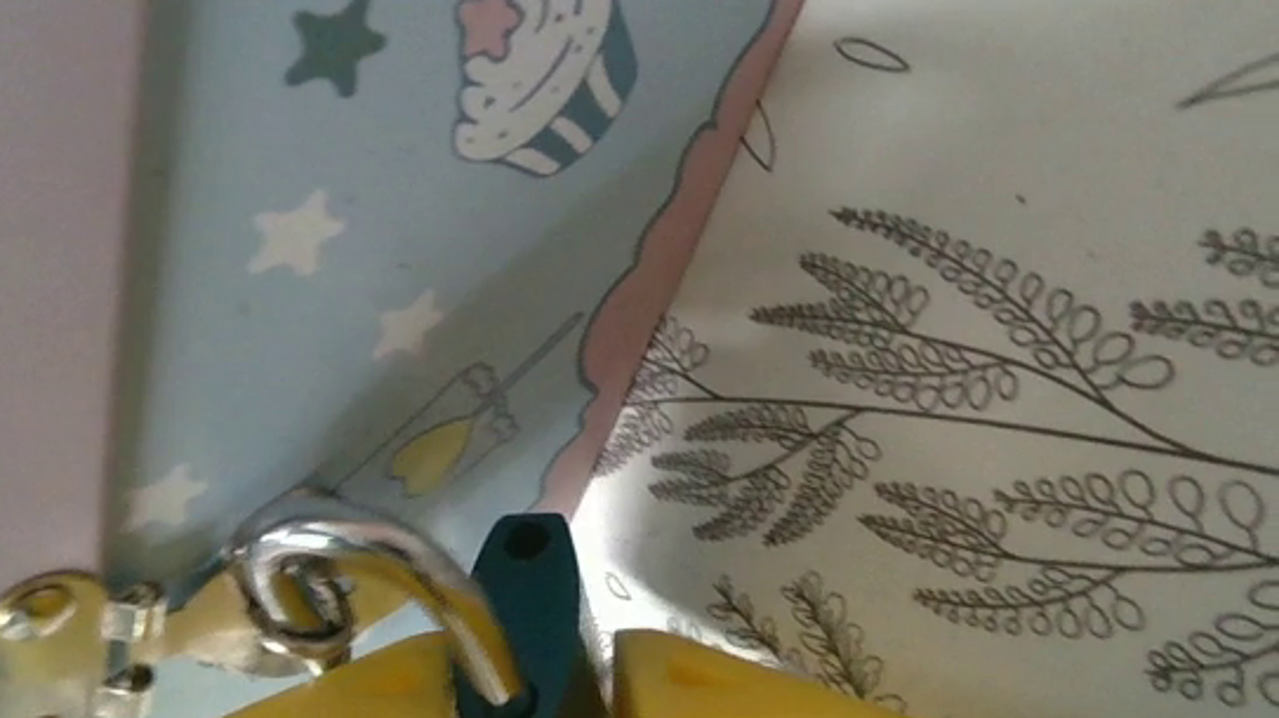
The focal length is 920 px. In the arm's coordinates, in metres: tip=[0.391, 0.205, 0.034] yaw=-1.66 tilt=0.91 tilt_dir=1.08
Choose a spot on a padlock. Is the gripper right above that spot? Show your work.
Padlock: pixel (531, 603)
Spot straight below the gripper: (675, 616)
Error right in the image ≈ 0.003 m
Error up in the image ≈ 0.009 m
Image right, in the arm's axes = (cos(yaw), sin(yaw)) = (cos(-1.66), sin(-1.66)) = (-0.089, -0.996)
Image up, in the arm's axes = (-sin(yaw), cos(yaw)) = (0.996, -0.089)
Move = error right * image right + error up * image up = 0.003 * (-0.089, -0.996) + 0.009 * (0.996, -0.089) = (0.009, -0.004) m
Target = tip + move = (0.391, 0.205) + (0.009, -0.004) = (0.400, 0.201) m
Length of the move = sqrt(0.009^2 + (-0.004)^2) = 0.010 m
Lined up (within 0.02 m)? 0.010 < 0.02, so yes
